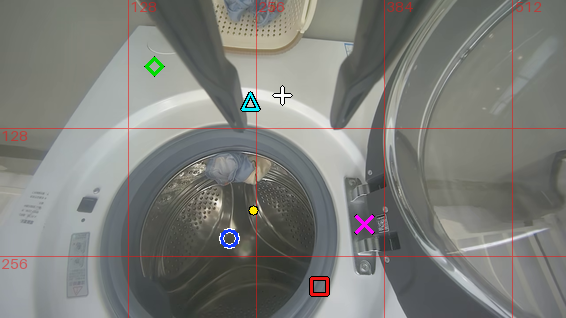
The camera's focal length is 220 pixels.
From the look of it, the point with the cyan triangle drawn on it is 17.0 in from the camera.
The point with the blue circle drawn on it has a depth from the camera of 24.6 in.
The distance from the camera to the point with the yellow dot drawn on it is 25.9 in.
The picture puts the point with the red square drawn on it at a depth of 11.0 in.
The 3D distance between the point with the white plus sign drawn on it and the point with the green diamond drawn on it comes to 10.8 in.
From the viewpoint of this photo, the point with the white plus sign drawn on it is 16.7 in away.
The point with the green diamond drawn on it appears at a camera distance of 17.5 in.
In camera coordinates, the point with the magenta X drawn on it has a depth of 12.5 in.
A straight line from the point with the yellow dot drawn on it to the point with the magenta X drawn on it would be 16.0 in long.
